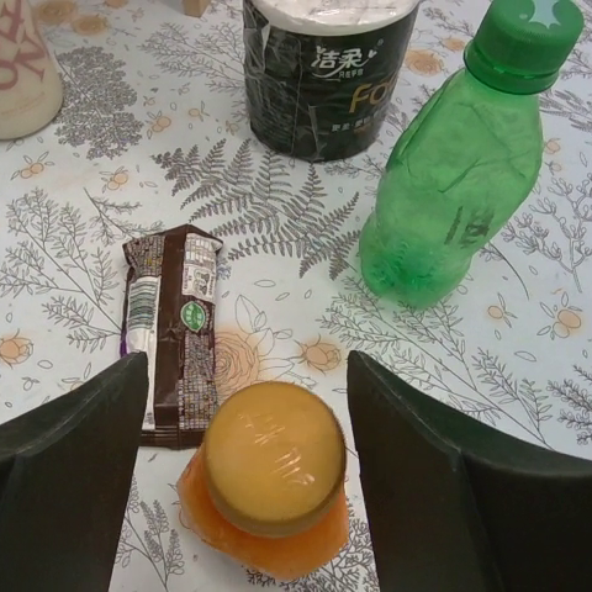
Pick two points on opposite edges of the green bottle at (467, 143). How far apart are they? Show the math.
Real span ≈ 5.6 cm
Edge pixels: (421, 111), (532, 187)
Span in pixels = √((532 - 421)² + (187 - 111)²) = 135 px
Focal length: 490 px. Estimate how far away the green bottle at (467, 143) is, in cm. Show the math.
Distance = focal length × real span / span in pixels = 490 × 5.6 / 135 = 20.3 cm
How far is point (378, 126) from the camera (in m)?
0.328
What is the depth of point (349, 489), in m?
0.235
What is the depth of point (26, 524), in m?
0.070
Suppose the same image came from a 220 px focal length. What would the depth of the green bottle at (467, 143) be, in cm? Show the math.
Distance = focal length × real span / span in pixels = 220 × 5.6 / 135 = 9.1 cm
